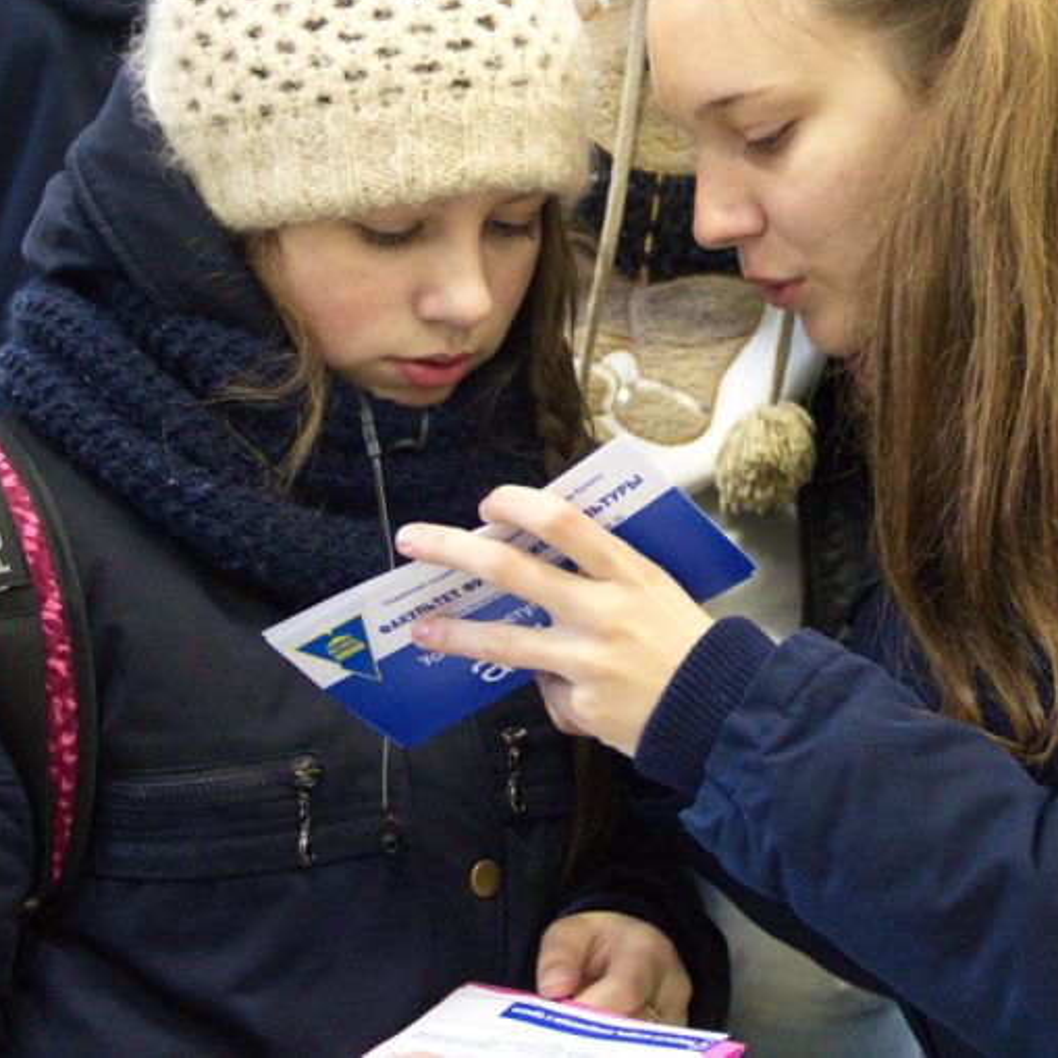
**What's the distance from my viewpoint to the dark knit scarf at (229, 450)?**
Estimated at 157.6 centimetres.

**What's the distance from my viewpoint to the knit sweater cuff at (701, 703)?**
Estimated at 142.4 centimetres.

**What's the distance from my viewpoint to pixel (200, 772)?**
Estimated at 153.4 centimetres.

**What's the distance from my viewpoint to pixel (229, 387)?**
Estimated at 157.6 centimetres.

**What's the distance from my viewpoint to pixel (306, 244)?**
Estimated at 161.4 centimetres.

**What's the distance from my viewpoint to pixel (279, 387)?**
Estimated at 158.8 centimetres.

